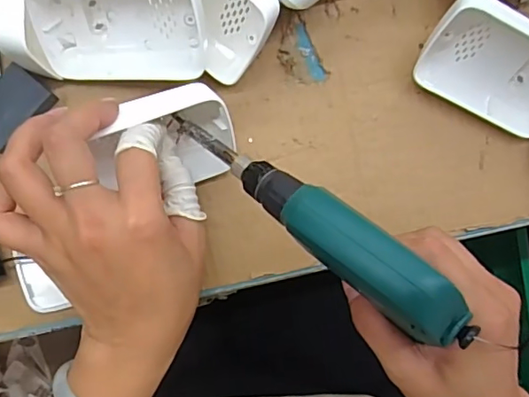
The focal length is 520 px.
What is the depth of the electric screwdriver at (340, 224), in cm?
25.8
